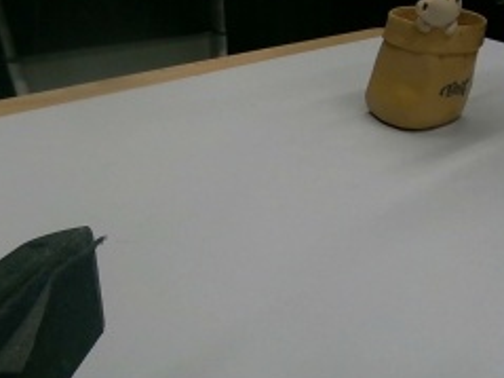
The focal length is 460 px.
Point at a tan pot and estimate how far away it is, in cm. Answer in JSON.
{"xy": [422, 72], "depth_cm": 33.1}
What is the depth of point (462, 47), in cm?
32.7
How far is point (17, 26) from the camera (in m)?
1.42
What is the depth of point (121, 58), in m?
1.67
